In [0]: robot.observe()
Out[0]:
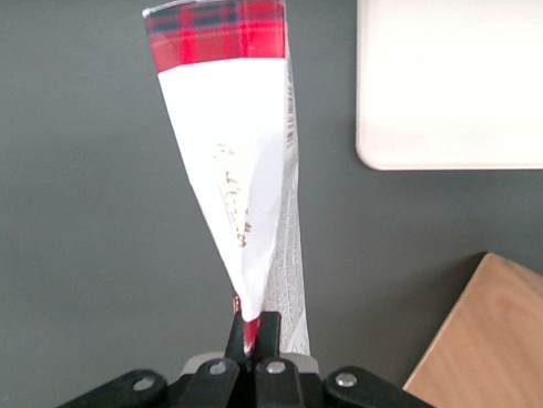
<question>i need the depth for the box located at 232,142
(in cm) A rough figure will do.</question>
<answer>13 centimeters</answer>
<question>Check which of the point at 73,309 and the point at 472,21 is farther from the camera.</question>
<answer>The point at 73,309</answer>
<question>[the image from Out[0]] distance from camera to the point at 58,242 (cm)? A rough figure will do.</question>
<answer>62 centimeters</answer>
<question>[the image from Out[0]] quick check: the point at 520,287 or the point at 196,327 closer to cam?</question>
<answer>The point at 520,287</answer>
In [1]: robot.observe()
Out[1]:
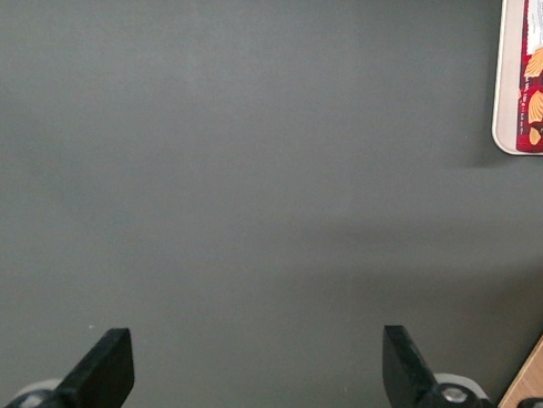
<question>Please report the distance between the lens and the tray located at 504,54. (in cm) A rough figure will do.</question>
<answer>54 centimeters</answer>
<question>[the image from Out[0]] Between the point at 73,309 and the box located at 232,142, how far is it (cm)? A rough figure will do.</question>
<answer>62 centimeters</answer>
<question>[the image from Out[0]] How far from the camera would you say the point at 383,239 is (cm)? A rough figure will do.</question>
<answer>56 centimeters</answer>
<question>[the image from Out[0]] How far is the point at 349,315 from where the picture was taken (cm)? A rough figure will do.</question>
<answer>60 centimeters</answer>
